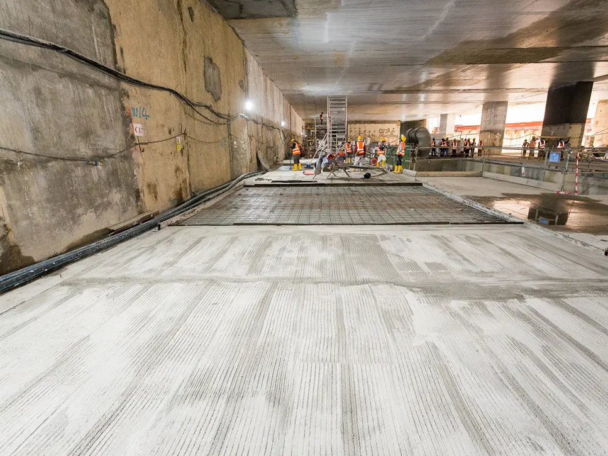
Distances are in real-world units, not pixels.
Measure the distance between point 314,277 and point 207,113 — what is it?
5591mm

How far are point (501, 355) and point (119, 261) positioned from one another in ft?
10.5

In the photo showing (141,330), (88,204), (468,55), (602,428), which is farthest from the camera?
(468,55)

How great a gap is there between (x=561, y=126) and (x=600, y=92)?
15.8ft

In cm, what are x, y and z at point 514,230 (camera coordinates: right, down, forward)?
(269, 3, 369)

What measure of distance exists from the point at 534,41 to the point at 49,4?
438 inches

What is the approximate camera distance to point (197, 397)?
139cm

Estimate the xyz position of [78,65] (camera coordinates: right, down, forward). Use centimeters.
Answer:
(-241, -175, 332)

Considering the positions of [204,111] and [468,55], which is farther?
[468,55]

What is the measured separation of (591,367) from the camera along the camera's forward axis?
4.81ft

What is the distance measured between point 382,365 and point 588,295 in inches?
70.8

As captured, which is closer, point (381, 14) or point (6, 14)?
point (6, 14)

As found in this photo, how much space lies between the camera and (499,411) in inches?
49.6

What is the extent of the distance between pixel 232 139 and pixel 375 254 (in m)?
6.77

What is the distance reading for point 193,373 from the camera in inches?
60.7

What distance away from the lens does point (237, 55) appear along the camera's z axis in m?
8.86

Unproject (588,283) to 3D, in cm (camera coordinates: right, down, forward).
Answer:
(226, 44, 227)

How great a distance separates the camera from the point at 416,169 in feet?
44.2

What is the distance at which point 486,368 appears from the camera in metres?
1.49

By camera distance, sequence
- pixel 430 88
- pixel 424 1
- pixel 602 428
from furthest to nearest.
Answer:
1. pixel 430 88
2. pixel 424 1
3. pixel 602 428

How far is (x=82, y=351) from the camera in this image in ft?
5.66

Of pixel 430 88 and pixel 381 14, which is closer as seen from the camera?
pixel 381 14

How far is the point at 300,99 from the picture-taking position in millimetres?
19825
